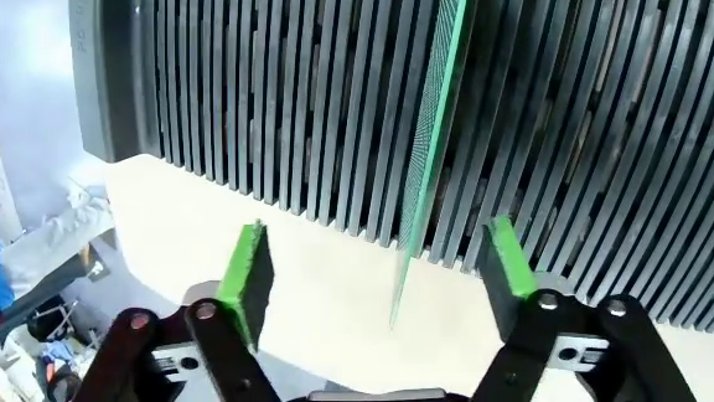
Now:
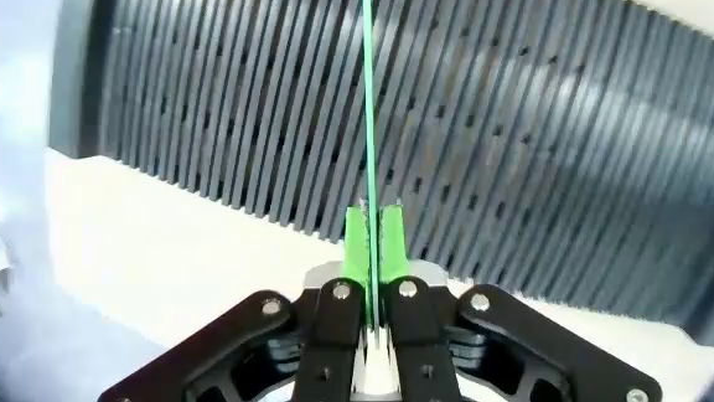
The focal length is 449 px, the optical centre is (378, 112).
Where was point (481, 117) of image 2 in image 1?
[604, 100]
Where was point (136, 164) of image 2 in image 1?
[182, 162]
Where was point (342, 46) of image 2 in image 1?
[409, 8]
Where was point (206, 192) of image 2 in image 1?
[260, 192]
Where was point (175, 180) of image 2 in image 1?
[225, 180]
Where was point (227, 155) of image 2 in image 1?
[276, 151]
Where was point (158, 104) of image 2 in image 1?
[194, 93]
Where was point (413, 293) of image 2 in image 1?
on the gripper
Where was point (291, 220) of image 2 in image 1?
[363, 223]
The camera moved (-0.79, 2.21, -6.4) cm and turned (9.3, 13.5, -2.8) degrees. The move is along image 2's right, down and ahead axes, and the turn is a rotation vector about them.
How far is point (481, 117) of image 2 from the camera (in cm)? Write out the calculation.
Same point in image 1: (604, 100)
Lens distortion: too large to triangulate
Estimated depth ≈ 22.9 cm
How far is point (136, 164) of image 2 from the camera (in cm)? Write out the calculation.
Same point in image 1: (182, 162)
Lens distortion: too large to triangulate
Estimated depth ≈ 26.4 cm
